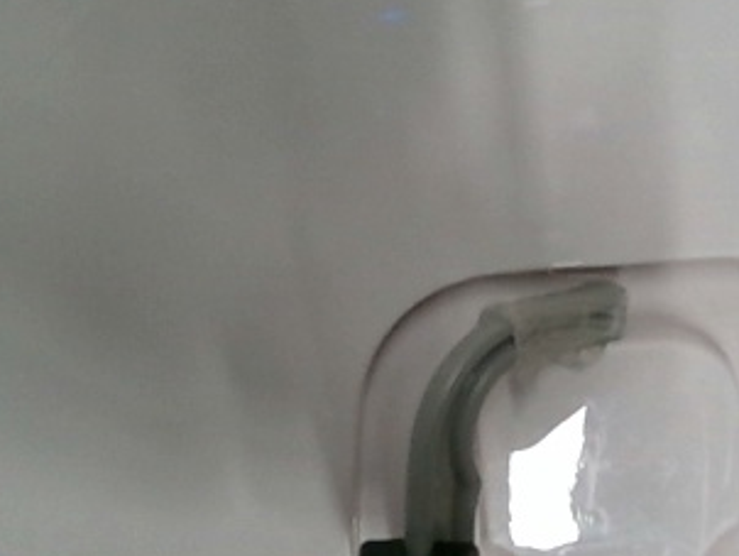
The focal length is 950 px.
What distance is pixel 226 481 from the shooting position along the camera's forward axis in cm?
23.6

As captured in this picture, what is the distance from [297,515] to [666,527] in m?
0.092

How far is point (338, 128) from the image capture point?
21.9 cm

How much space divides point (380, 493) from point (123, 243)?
0.085 m

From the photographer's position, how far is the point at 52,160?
0.224m

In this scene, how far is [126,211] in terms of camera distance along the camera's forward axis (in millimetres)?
226

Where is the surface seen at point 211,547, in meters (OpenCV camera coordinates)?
(-0.038, 0.066, 0.237)

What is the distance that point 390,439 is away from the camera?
0.232 meters

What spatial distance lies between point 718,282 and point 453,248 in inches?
2.64

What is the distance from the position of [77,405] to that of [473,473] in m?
0.098

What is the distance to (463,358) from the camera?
20.4 cm

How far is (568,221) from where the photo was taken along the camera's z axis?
222mm

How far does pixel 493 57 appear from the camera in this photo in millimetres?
211

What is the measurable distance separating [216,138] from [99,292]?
45 millimetres

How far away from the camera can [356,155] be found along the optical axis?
220mm

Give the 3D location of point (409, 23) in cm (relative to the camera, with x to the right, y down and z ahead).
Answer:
(0.9, -5.6, 21.1)

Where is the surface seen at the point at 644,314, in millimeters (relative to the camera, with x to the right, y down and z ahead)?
(68, 9, 227)

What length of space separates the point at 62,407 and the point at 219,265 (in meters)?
0.050
